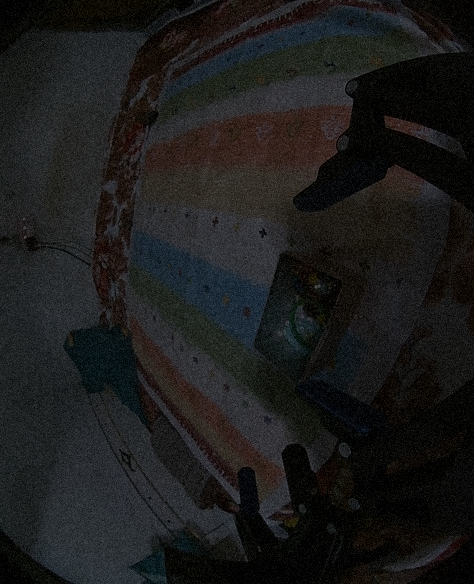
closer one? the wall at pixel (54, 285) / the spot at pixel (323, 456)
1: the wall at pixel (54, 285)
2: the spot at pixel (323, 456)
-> 2
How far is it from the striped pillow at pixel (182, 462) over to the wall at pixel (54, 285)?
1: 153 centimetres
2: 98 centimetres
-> 2
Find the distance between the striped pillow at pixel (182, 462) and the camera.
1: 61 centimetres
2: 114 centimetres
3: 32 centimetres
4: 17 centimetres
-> 1
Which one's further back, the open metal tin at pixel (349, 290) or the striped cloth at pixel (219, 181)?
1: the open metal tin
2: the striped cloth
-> 2
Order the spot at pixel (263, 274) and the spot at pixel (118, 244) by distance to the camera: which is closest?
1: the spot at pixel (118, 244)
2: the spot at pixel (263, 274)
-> 2
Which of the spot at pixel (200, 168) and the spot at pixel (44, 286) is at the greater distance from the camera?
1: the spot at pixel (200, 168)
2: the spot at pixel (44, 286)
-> 2
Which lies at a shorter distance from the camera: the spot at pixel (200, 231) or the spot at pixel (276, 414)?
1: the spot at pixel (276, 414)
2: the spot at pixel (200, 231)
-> 1
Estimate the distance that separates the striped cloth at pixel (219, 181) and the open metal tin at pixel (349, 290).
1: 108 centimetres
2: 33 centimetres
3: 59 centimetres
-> 2
